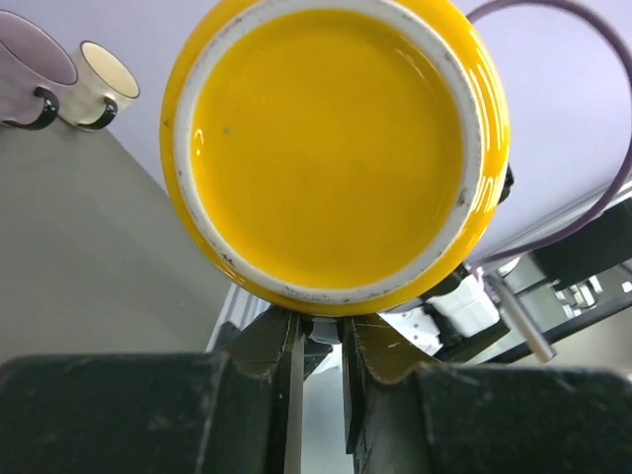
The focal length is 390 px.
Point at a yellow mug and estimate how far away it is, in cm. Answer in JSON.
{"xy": [334, 130], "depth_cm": 8.9}
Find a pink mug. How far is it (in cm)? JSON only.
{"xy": [36, 56], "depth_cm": 42.9}
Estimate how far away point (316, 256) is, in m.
0.10
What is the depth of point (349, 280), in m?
0.09
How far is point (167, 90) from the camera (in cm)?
9.0
